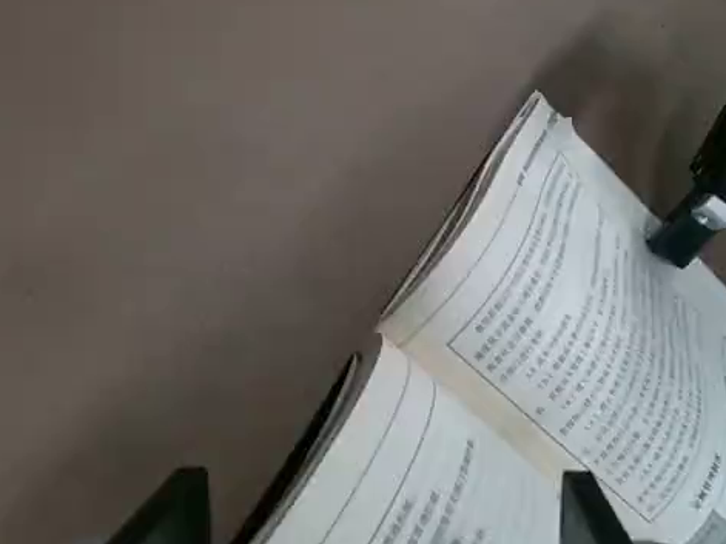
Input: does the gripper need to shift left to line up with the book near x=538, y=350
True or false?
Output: False
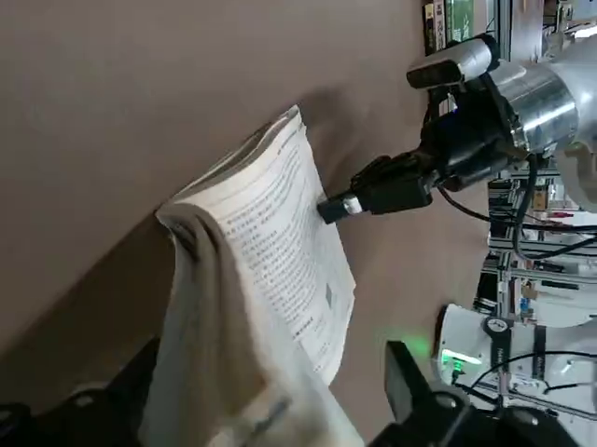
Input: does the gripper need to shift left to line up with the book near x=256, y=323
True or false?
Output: True
